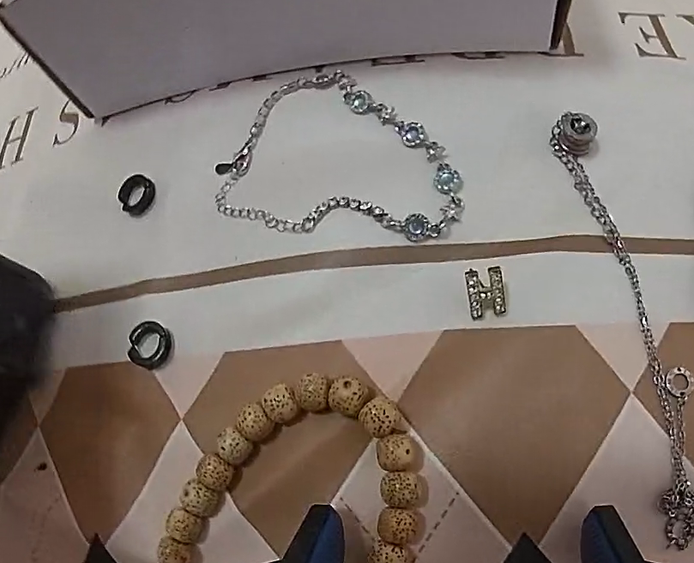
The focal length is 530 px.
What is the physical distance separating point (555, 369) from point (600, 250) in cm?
3.3

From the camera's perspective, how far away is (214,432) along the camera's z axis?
12.2 cm

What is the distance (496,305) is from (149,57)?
14.9 centimetres

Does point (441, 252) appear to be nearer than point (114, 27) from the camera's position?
Yes

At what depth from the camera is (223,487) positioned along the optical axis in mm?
116

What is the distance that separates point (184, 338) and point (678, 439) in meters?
0.123

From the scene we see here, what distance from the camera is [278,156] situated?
0.479ft

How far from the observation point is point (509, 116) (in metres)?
0.137

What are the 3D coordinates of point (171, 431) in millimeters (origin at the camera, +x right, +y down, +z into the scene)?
(-45, 35, 125)

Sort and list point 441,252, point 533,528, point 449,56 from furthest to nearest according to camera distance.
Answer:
point 449,56 → point 441,252 → point 533,528

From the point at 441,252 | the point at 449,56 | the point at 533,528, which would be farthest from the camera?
the point at 449,56

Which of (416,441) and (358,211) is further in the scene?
(358,211)

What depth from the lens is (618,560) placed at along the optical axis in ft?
0.245

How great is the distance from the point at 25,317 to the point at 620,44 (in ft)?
0.633

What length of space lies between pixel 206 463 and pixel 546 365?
0.082m

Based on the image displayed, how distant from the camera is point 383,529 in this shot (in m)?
0.105

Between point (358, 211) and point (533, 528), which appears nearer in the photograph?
point (533, 528)

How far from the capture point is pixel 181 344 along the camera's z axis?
5.19 inches

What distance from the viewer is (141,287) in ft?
0.461

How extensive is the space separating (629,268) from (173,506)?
0.126 m

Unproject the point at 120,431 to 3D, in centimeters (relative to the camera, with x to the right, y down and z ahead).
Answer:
(-6.2, 3.6, 12.8)

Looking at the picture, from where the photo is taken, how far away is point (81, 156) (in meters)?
0.167

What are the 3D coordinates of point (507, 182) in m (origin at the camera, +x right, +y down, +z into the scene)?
(0.040, -0.026, 0.129)
